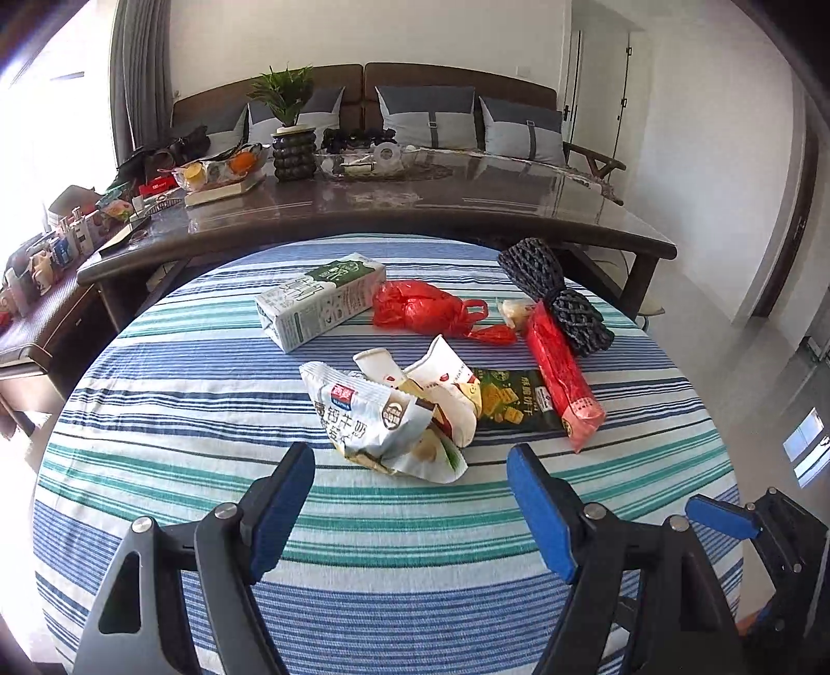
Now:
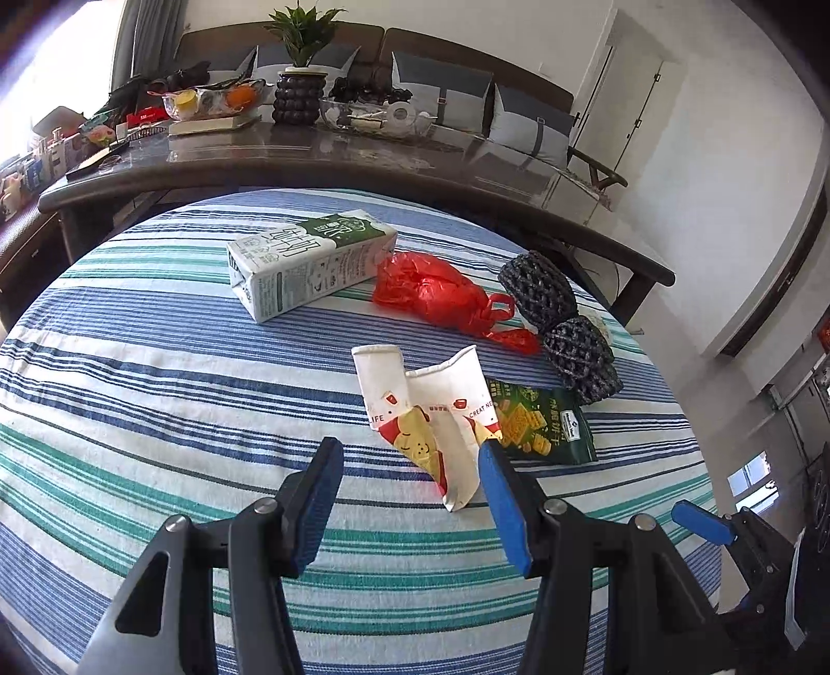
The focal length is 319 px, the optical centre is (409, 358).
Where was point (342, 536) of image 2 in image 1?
[351, 492]
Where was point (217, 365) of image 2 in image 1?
[258, 385]
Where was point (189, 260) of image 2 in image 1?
[227, 313]
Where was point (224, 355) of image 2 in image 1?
[263, 378]
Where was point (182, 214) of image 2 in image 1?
[214, 276]
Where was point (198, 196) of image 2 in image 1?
[223, 257]
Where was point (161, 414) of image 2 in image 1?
[219, 423]
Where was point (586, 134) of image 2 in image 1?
[579, 125]
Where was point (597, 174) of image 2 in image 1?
[596, 164]
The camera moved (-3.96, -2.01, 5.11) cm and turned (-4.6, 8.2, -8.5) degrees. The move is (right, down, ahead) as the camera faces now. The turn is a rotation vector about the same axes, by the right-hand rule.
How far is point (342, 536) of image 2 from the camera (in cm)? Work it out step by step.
In image 1: (351, 492)
Lens distortion: too large to triangulate
Estimated depth ≈ 12.0 cm
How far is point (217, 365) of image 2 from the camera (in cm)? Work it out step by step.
In image 1: (258, 385)
Lens distortion: too large to triangulate
Estimated depth ≈ 15.7 cm
